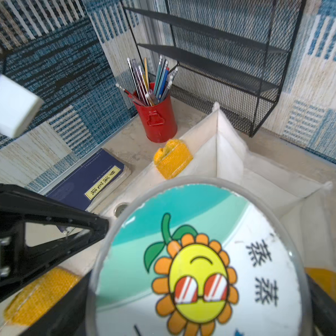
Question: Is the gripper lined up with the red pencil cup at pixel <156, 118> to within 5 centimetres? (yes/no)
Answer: No

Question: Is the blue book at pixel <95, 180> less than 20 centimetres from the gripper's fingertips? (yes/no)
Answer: No

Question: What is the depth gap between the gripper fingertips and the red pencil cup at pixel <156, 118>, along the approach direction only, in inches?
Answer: 16.2

